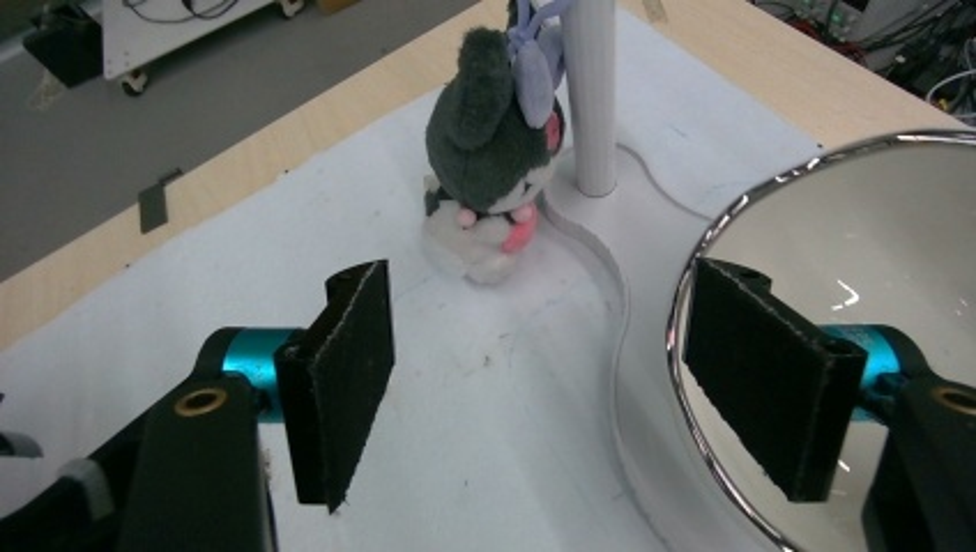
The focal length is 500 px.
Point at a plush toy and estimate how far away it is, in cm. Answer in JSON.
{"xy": [496, 127], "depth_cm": 18.1}
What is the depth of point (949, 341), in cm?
16.9
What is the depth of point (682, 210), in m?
0.241
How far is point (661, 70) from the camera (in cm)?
30.5
